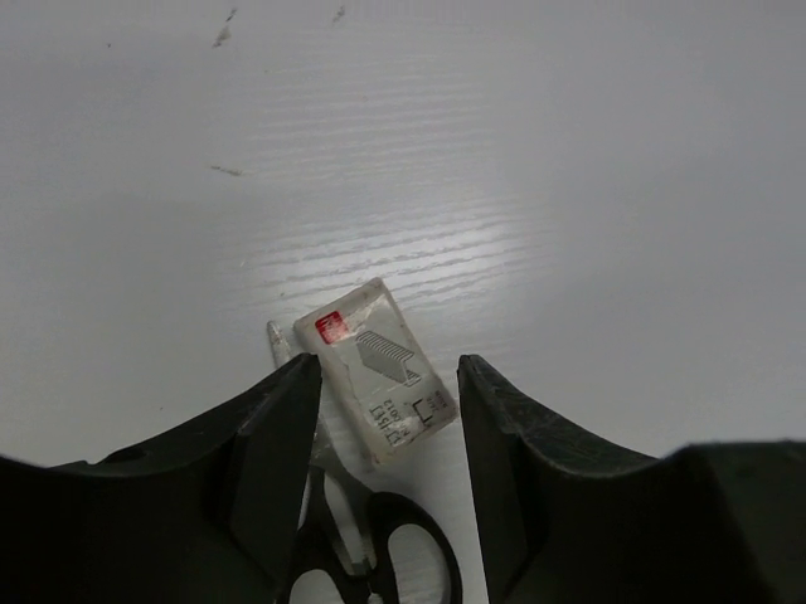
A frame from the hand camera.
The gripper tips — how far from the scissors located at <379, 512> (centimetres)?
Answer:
5.0 centimetres
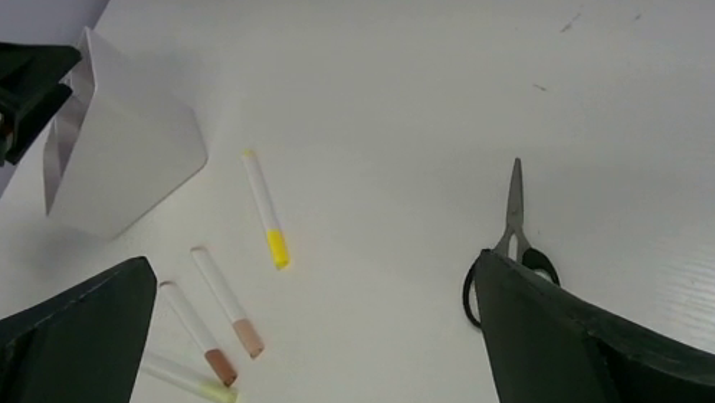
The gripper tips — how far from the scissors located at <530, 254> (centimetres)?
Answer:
23.5 centimetres
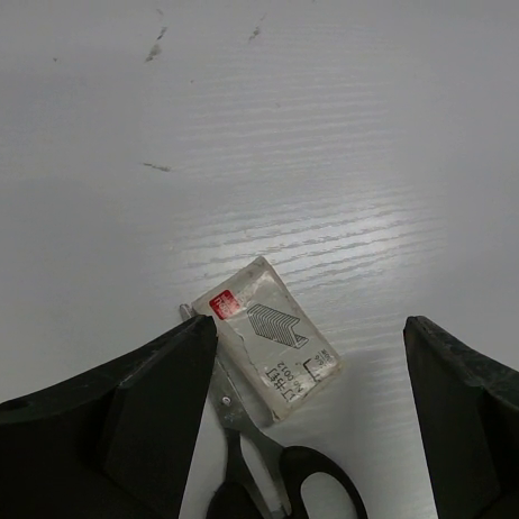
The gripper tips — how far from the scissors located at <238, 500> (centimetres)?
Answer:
6.8 centimetres
